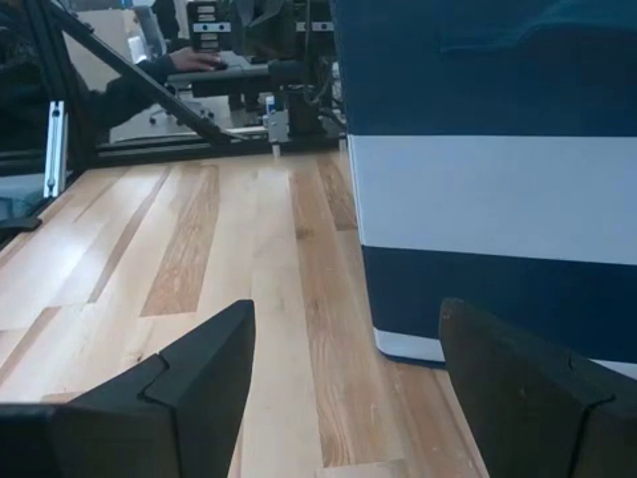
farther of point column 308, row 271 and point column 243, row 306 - Point column 308, row 271.
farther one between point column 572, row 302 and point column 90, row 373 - Point column 90, row 373.
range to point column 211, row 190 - 58 centimetres.
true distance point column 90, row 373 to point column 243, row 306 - 25 centimetres.
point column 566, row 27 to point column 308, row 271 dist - 27 centimetres.
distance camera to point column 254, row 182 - 60 centimetres.
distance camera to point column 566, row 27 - 17 centimetres.
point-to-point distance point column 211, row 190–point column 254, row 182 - 6 centimetres.
